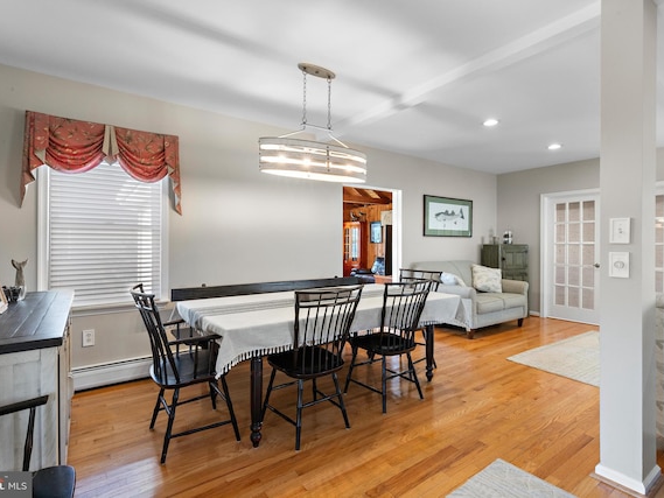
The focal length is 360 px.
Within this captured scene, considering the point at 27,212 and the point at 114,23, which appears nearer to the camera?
the point at 114,23

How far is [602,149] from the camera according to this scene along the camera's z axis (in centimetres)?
182

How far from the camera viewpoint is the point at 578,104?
3.27 meters

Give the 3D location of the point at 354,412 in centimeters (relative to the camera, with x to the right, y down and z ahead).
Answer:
(15, 115, 255)

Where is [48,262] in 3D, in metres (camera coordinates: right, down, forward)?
(-2.19, 0.11, 2.75)

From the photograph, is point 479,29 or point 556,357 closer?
point 479,29

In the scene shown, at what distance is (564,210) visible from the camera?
5682 mm

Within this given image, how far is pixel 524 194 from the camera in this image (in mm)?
6036

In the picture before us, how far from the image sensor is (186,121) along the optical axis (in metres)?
3.32

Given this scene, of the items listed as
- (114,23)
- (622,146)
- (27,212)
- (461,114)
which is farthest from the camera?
(461,114)

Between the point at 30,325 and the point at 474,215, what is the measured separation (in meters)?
5.93

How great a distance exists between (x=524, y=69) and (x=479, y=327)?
304 cm

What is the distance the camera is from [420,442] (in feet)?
7.15

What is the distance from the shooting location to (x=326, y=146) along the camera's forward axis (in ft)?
8.68

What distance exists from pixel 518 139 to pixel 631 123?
2.85 meters

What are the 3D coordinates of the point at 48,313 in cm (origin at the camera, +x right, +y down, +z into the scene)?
(-139, 31, 174)

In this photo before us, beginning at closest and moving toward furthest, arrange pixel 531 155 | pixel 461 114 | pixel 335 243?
1. pixel 461 114
2. pixel 335 243
3. pixel 531 155

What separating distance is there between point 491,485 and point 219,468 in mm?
1380

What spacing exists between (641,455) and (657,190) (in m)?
4.49

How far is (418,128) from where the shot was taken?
393 cm

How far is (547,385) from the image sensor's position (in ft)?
10.1

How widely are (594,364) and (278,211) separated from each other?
346cm

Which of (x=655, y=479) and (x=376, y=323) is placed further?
(x=376, y=323)
